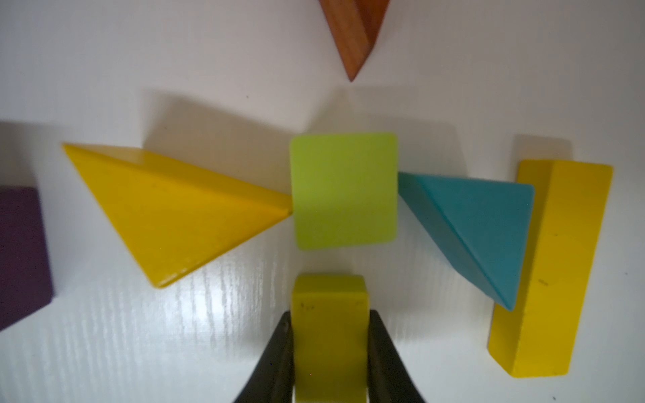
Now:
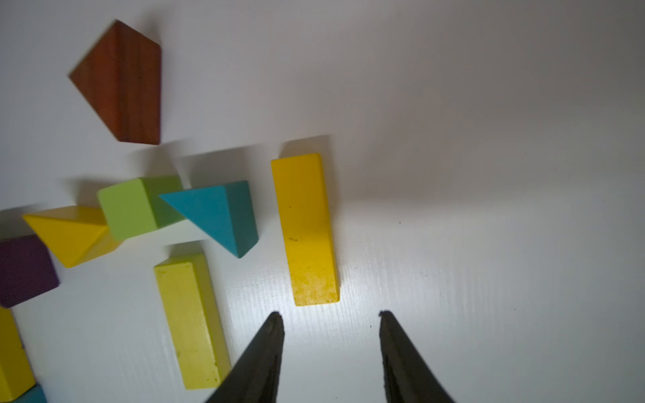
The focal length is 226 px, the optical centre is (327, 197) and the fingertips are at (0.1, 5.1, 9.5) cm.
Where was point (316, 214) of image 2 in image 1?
[582, 252]
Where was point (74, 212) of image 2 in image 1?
[153, 163]
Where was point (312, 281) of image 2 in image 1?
[545, 345]
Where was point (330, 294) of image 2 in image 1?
[561, 364]
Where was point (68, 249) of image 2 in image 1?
[171, 245]
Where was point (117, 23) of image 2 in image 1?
out of view
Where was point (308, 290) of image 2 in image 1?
[535, 357]
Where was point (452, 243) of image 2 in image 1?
out of view
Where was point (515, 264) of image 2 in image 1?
out of view
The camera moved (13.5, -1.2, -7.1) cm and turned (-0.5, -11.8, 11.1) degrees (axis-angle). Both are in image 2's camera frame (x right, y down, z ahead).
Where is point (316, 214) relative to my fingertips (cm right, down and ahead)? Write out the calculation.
Same point in image 1: (582, 252)
Lens distortion: small
Without the rotation = (582, 252) rotated by (0.5, 11.8, -11.1) degrees = (731, 196)
Disparity in x = 731 - 316 = 415 px
Pixels from centre = 731 - 327 = 404 px
Depth = (focal length * move right - pixels from centre * move ahead) / disparity = (226 * 13.5 - 404 * (-7.1)) / 415 = (3051 - (-2868.4)) / 415 = 5919.4 / 415 = 14.3 cm
Right of the camera = (x - centre x) * depth / focal length = (316 - 327) * 14.3 / 226 = -0.7 cm
Down from the camera = (y - centre y) * depth / focal length = (214 - 197) * 14.3 / 226 = 1.1 cm
From the fingertips = (right, down, depth) - fingertips = (-0.7, 1.1, 14.3) - (0.1, 5.1, 9.5) = (-0.8, -4.0, 4.8) cm
Between the fingers? no
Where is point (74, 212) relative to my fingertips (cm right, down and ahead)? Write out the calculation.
Same point in image 1: (153, 163)
Lens distortion: small
Without the rotation = (153, 163) rotated by (0.5, 11.8, -11.1) degrees = (215, 191)
Disparity in x = 215 - 74 = 141 px
Pixels from centre = 215 - 327 = -112 px
Depth = (focal length * move right - pixels from centre * move ahead) / disparity = (226 * 13.5 - (-112) * (-7.1)) / 141 = (3051 - 795.2) / 141 = 2255.8 / 141 = 16.0 cm
Right of the camera = (x - centre x) * depth / focal length = (74 - 327) * 16.0 / 226 = -17.9 cm
Down from the camera = (y - centre y) * depth / focal length = (212 - 197) * 16.0 / 226 = 1.1 cm
From the fingertips = (right, down, depth) - fingertips = (-17.9, 1.1, 16.0) - (0.1, 5.1, 9.5) = (-18.0, -4.0, 6.5) cm
Between the fingers? no
